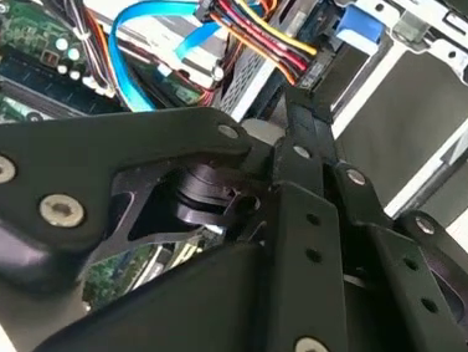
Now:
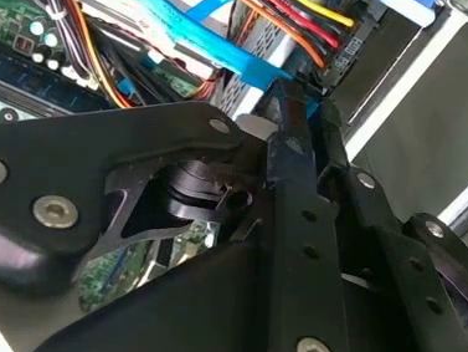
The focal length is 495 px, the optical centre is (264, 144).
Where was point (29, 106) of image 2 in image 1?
[53, 110]
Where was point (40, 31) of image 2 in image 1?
[64, 47]
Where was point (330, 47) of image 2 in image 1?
[300, 70]
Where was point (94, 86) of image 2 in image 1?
[111, 94]
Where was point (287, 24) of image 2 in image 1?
[267, 52]
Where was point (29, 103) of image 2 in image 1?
[53, 108]
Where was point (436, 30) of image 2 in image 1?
[382, 56]
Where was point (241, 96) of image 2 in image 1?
[234, 105]
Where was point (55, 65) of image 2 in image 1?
[76, 75]
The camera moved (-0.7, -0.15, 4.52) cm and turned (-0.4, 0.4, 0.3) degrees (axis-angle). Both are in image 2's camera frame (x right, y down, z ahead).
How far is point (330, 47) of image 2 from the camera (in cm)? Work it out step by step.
Match in image 1: (300, 70)
Lens distortion: small
Without the rotation = (300, 70) rotated by (0.4, -0.4, -0.3) degrees = (296, 66)
Disparity in x = 296 - 330 = -34 px
Pixels from centre = 296 - 264 = 32 px
Depth = (focal length * move right - pixels from centre * move ahead) / disparity = (495 * (-0.7) - 32 * 4.52) / (-34) = (-346.5 - 144.64) / (-34) = -491.14 / (-34) = 14.4 cm
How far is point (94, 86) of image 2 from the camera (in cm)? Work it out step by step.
Match in image 1: (111, 94)
Lens distortion: small
Without the rotation = (111, 94) rotated by (0.4, -0.4, -0.3) degrees = (107, 91)
Disparity in x = 107 - 94 = 13 px
Pixels from centre = 107 - 264 = -157 px
Depth = (focal length * move right - pixels from centre * move ahead) / disparity = (495 * (-0.7) - (-157) * 4.52) / 13 = (-346.5 - (-709.64)) / 13 = 363.14 / 13 = 27.9 cm
